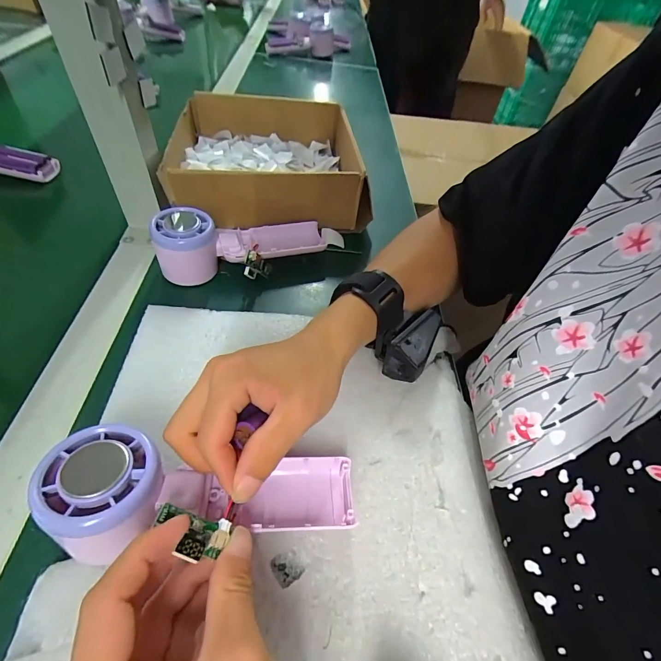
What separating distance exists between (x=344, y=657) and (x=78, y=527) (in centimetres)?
14.9

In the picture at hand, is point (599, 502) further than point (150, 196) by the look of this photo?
No

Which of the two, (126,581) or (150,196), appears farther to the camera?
(150,196)

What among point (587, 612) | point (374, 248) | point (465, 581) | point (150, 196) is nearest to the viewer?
point (587, 612)

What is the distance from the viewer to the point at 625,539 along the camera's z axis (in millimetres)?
159

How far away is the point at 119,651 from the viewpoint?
4.79 inches

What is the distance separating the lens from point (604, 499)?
6.64 inches

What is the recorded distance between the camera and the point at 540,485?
19.8 cm

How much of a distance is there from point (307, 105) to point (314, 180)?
21.2cm

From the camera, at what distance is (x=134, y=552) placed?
0.473 ft

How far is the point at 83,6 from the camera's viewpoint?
248 millimetres

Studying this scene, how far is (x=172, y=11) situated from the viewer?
3.075 feet

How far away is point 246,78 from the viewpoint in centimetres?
79.3

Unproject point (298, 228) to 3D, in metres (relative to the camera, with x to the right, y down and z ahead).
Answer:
(-0.035, -0.112, 0.392)

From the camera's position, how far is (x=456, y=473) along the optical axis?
248 mm

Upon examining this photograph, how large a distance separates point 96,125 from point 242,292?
0.195 metres

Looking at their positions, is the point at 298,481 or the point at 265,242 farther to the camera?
the point at 265,242

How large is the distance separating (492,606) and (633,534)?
0.092 metres

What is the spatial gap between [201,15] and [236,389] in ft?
4.241

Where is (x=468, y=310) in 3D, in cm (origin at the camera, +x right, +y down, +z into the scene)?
(13.7, -2.0, 35.4)

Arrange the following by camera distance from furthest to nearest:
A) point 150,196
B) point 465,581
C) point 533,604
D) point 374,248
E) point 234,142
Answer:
point 374,248
point 234,142
point 150,196
point 465,581
point 533,604

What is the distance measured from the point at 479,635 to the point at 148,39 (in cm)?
119.3

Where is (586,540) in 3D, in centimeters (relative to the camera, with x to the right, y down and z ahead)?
(12.5, 10.3, 17.5)
